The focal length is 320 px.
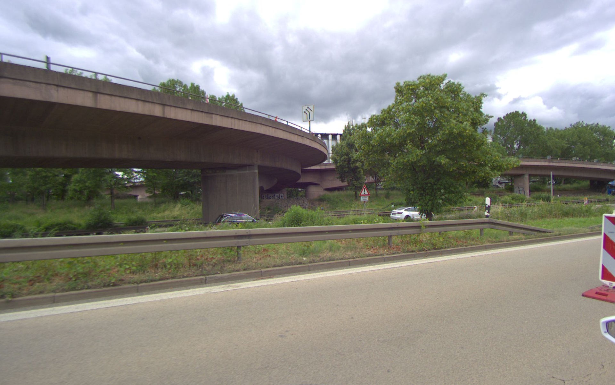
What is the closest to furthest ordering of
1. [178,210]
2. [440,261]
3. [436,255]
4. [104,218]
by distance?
[440,261] → [436,255] → [104,218] → [178,210]

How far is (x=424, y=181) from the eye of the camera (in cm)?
1610

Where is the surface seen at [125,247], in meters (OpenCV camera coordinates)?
(-2.98, 0.82, 5.10)

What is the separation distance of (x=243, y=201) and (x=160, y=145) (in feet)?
32.0

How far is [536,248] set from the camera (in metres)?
9.09

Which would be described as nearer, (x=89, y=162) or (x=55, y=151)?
(x=55, y=151)

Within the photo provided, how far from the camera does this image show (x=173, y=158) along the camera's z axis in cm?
2139

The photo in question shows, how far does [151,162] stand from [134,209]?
950 inches

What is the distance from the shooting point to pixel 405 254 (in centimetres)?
775

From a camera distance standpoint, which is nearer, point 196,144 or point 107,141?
point 107,141

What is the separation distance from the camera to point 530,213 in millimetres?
20855

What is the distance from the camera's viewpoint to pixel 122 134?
1829 centimetres

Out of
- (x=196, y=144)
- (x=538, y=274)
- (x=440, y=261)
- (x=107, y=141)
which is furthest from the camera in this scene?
(x=196, y=144)

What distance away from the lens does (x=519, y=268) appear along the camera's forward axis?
659 centimetres

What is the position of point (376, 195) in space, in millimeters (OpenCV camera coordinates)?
(12289, 67, 57893)

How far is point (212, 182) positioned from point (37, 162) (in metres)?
12.1

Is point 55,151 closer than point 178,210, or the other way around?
point 55,151

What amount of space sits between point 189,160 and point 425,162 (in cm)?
1620

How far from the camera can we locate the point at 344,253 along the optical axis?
7163 mm

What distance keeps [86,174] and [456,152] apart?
42.0 meters

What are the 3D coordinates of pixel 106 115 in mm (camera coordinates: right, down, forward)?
(-9997, -3739, 15470)

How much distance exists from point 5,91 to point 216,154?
44.5 feet

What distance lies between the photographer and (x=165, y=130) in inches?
760
